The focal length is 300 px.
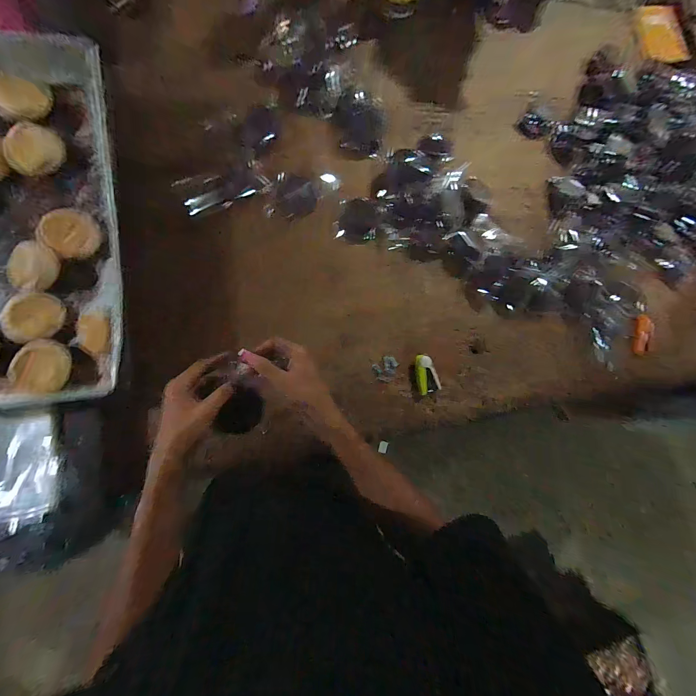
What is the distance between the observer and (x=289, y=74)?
701mm

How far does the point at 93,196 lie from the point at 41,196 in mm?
84

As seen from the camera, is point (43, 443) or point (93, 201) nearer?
point (43, 443)

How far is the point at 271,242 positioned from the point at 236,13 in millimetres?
527

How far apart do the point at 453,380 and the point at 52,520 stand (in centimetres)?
78.2

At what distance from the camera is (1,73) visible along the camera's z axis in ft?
1.67

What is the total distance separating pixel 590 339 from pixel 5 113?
1276mm

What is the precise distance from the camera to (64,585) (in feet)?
1.58

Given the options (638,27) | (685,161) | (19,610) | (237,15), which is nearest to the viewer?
(19,610)

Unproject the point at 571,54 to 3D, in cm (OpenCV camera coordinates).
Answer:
(67.8, -88.8, 92.2)

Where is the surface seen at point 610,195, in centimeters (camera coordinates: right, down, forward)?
(66.8, -38.7, 77.4)

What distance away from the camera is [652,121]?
82.1 centimetres

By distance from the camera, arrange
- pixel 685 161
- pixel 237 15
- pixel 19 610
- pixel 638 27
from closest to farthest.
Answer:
pixel 19 610 < pixel 237 15 < pixel 685 161 < pixel 638 27

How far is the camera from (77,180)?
56.5 cm

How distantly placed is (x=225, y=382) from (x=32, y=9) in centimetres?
95.4

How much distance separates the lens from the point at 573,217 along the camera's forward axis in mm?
780

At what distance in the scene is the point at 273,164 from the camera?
71.1 centimetres

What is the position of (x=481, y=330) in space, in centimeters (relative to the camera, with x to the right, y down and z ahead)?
(31.4, -4.0, 71.5)

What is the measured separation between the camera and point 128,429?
0.56 meters

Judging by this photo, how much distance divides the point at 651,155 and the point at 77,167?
1353 millimetres

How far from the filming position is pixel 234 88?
68.8cm

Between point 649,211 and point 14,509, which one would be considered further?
point 649,211
